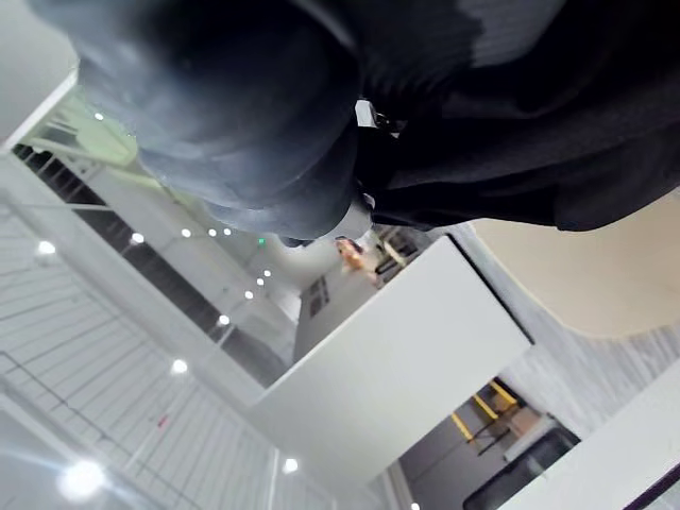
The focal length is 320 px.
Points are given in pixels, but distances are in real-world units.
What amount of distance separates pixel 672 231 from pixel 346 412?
7.752 ft

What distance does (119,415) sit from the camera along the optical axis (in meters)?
2.452

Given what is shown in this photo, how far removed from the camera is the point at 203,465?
2.761m

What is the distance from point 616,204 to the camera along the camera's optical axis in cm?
9.2

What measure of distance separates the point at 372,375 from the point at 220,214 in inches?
96.69

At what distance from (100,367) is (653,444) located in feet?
10.337

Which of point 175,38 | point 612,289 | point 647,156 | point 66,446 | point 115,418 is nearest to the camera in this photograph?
point 175,38

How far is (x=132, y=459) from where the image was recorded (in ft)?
7.658

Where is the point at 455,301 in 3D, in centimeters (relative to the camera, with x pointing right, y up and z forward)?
(89.2, -24.9, 229.4)

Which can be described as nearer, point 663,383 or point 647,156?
point 647,156

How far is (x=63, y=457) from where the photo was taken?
1948 millimetres

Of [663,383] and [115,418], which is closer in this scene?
[663,383]

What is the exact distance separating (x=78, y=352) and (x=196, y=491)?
4.709 feet

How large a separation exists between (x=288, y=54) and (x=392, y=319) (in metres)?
2.353

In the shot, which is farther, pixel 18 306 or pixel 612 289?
pixel 18 306

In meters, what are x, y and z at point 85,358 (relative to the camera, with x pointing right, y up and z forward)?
(-1.890, -0.716, 2.496)

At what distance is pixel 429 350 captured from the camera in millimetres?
2381

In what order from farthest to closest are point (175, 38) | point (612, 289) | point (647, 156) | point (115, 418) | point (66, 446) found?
1. point (115, 418)
2. point (66, 446)
3. point (612, 289)
4. point (647, 156)
5. point (175, 38)

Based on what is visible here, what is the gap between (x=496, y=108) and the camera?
6.9 cm

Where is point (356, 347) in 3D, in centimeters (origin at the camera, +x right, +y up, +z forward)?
(19.1, -58.9, 232.2)

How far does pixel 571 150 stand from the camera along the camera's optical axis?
71 mm

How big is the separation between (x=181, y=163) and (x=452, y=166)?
0.063 meters

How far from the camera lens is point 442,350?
2.384 metres
